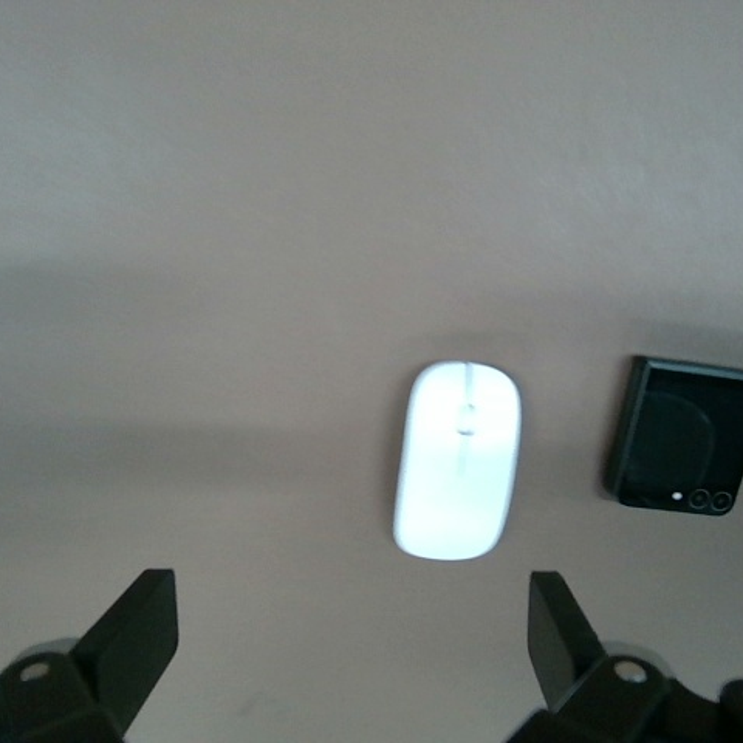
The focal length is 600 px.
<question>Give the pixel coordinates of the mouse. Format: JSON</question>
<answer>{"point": [458, 458]}</answer>
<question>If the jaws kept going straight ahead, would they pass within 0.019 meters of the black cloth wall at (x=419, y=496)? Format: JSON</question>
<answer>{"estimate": null}</answer>
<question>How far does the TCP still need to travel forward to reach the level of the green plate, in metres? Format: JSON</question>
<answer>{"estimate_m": null}</answer>
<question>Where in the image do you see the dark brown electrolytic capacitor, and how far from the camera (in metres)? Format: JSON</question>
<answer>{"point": null, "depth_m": null}</answer>
